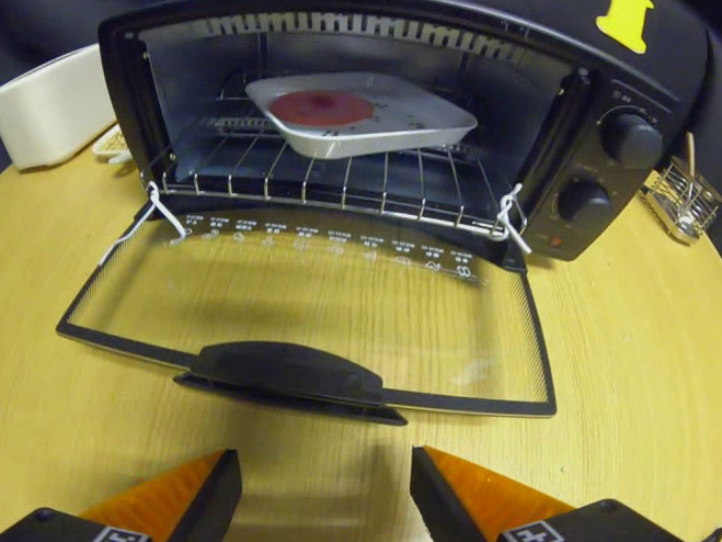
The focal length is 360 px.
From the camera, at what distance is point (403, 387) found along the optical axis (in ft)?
0.600

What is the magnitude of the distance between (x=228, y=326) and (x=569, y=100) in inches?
9.48

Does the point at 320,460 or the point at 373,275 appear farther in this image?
the point at 373,275

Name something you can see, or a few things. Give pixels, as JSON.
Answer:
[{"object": "toaster oven", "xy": [386, 121]}, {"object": "reddish food", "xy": [323, 106]}, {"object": "cream appliance", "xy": [52, 109]}, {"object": "open glass door", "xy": [320, 308]}]

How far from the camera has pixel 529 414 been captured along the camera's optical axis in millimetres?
173

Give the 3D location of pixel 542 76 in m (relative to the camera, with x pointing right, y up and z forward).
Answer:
(0.110, 0.136, 0.162)

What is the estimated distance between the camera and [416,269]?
24.5 centimetres

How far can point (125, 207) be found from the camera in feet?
0.825

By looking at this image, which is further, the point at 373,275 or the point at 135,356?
the point at 373,275

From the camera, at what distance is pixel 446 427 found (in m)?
0.171

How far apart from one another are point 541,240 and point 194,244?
0.801 ft

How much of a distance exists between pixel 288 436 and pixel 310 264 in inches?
4.89

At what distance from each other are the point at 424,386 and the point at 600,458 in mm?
140

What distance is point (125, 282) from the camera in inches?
7.94

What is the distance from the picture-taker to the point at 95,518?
0.194 feet

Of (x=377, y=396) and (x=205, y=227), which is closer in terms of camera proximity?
(x=377, y=396)

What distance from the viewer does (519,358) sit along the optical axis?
0.208 m

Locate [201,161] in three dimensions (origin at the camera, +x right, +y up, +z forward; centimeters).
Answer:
(-12.1, 10.1, 25.0)
